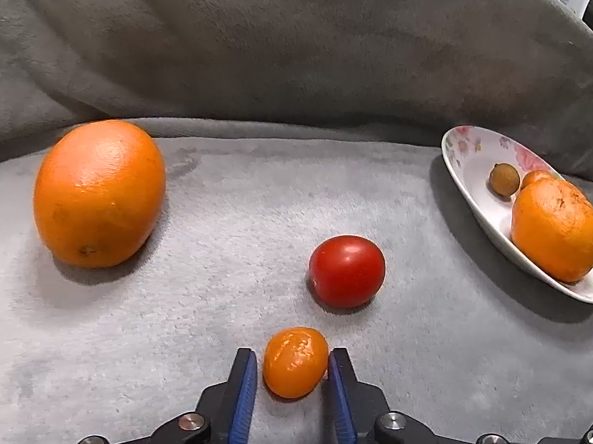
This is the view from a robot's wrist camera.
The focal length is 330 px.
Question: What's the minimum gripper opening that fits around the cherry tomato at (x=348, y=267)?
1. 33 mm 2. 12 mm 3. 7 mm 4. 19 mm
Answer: 1.

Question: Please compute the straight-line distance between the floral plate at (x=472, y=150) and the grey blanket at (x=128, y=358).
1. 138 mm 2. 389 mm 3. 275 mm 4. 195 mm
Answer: 3.

